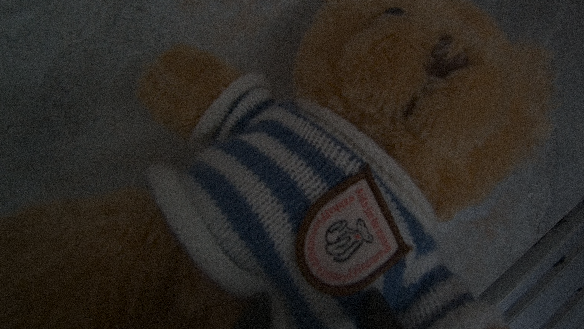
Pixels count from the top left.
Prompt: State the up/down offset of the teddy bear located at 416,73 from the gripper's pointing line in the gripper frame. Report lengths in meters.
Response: Up: 0.072 meters

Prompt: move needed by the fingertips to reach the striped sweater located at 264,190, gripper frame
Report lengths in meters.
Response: Left: 0.017 meters, then up: 0.040 meters, then forward: 0.011 meters

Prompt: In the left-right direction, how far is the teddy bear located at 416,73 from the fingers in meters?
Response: Right: 0.037 meters

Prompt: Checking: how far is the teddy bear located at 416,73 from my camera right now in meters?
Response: About 0.090 meters

